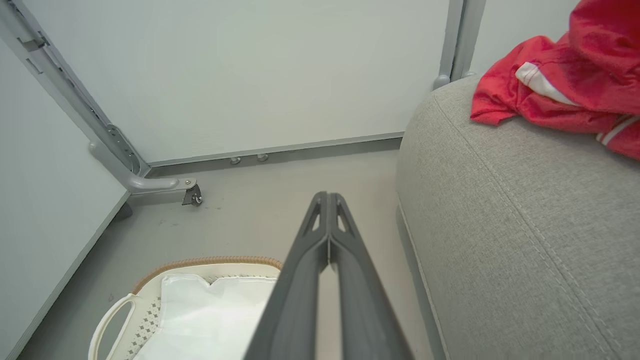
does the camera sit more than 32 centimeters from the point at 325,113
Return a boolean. true
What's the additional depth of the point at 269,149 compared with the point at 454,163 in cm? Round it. Roughly 50 centimeters.
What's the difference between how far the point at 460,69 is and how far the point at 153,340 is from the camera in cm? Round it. Close to 20 centimeters.
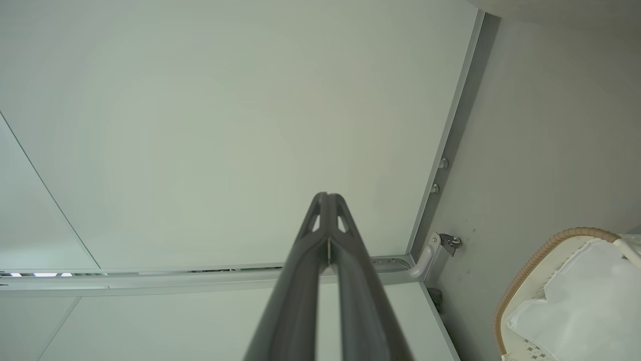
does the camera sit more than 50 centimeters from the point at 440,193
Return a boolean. true
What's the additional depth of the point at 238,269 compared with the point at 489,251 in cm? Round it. Roughly 25 centimeters.
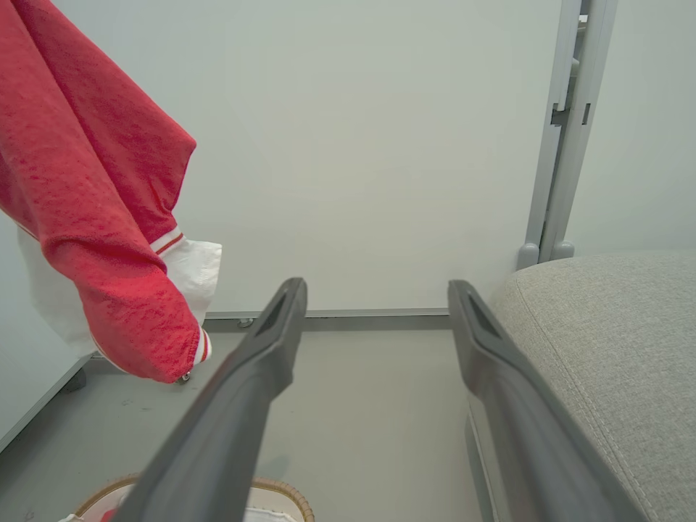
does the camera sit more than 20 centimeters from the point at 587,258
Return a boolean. true
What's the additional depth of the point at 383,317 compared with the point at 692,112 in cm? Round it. Roughly 35 centimeters.
